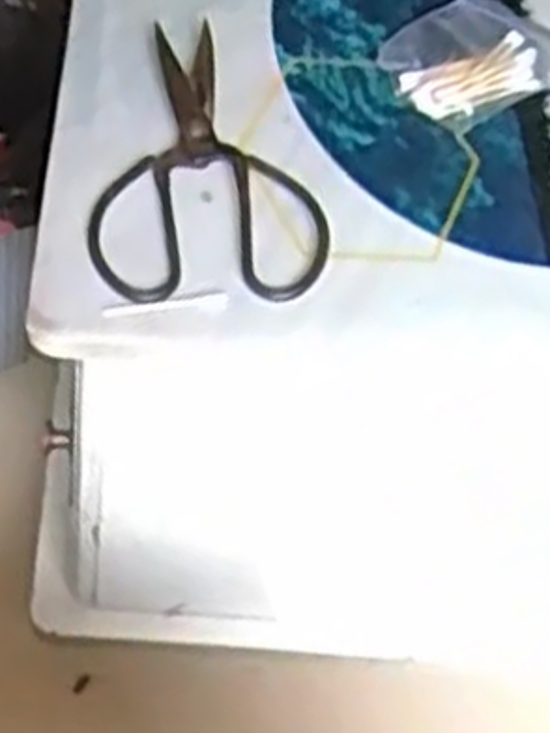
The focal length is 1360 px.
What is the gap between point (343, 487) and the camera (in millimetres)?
765

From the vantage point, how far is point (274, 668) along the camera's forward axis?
0.95 m

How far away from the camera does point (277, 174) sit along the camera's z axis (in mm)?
697

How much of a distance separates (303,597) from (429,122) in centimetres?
30.0

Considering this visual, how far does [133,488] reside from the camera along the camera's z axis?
759 mm

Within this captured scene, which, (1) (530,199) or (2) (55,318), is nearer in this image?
(2) (55,318)

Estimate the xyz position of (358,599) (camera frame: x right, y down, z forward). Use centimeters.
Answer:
(4.9, 13.9, 85.2)

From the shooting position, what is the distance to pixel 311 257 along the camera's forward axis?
2.205ft

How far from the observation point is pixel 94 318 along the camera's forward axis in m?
0.63

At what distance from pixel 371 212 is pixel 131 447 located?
0.18 meters

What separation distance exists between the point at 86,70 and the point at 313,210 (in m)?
0.16

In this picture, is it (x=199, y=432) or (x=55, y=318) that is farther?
(x=199, y=432)

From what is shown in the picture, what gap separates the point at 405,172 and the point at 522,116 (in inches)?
3.23

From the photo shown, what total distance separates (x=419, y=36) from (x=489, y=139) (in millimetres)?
81

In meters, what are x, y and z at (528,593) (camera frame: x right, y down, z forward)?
(0.147, 0.131, 0.838)

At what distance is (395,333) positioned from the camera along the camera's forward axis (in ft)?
2.21

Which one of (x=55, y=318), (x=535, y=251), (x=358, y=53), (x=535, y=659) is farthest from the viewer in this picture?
(x=535, y=659)

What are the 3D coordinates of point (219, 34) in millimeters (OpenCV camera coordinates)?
(-31, -190, 766)

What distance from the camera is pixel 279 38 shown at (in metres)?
0.77

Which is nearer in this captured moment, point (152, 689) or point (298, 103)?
point (298, 103)

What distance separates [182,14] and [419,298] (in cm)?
23.5

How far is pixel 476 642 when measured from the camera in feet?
2.87

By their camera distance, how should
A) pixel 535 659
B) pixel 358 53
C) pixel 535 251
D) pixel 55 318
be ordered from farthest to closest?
pixel 535 659
pixel 358 53
pixel 535 251
pixel 55 318
